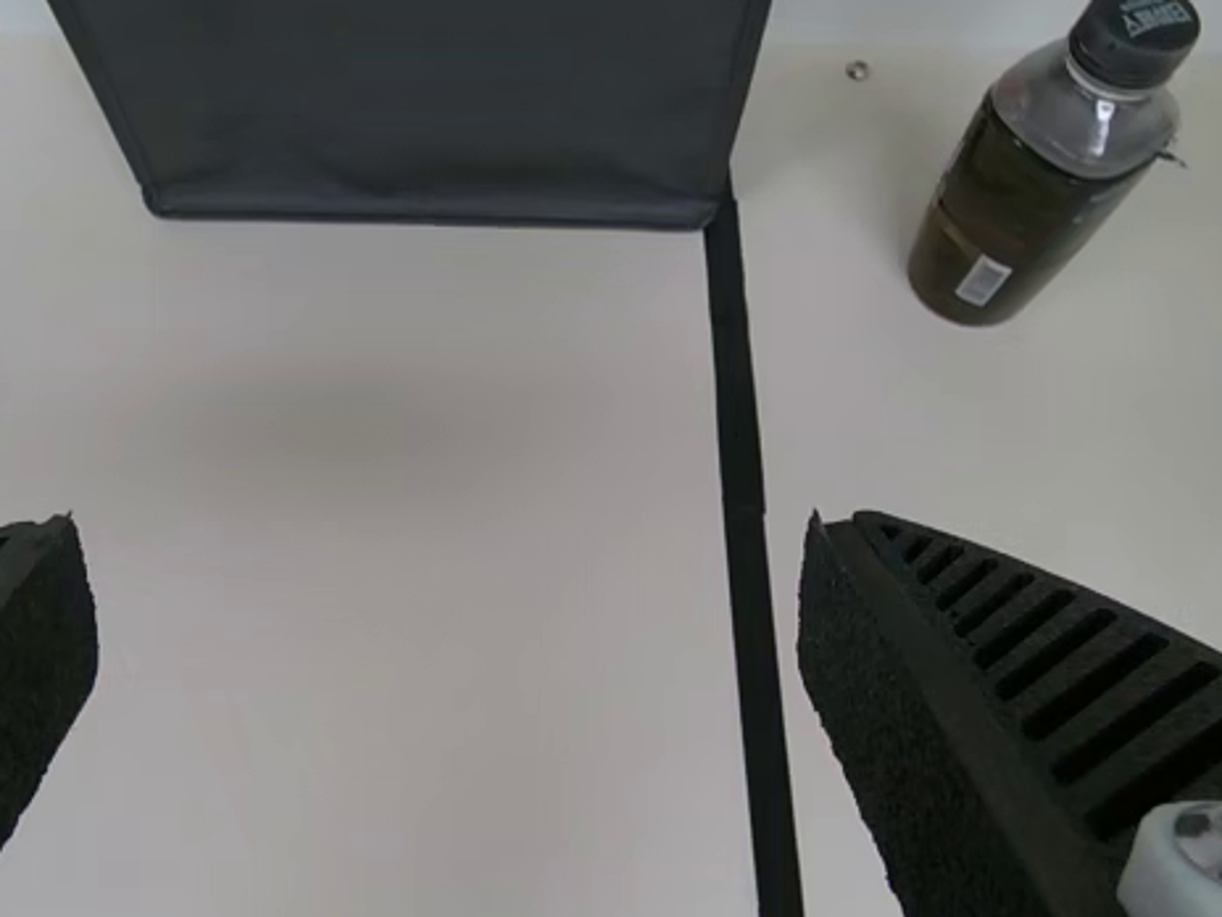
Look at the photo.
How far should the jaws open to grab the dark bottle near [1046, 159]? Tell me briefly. About 2.8 in.
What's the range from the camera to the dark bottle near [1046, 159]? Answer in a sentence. The camera is 16.1 in from the dark bottle near [1046, 159].
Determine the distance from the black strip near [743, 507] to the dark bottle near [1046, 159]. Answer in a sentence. The distance is about 7.4 in.
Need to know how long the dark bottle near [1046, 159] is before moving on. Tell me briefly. About 6.5 in.
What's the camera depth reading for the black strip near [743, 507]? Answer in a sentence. The depth is 18.5 in.
